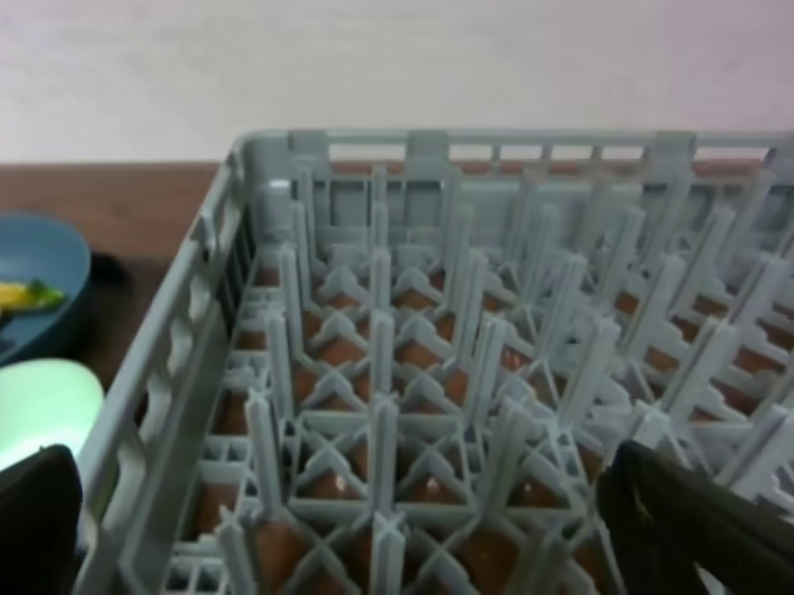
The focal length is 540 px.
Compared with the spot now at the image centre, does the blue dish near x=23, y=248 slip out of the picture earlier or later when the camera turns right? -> Earlier
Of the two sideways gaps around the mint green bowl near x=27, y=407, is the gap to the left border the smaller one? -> Yes
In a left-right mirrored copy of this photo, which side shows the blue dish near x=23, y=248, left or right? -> Right
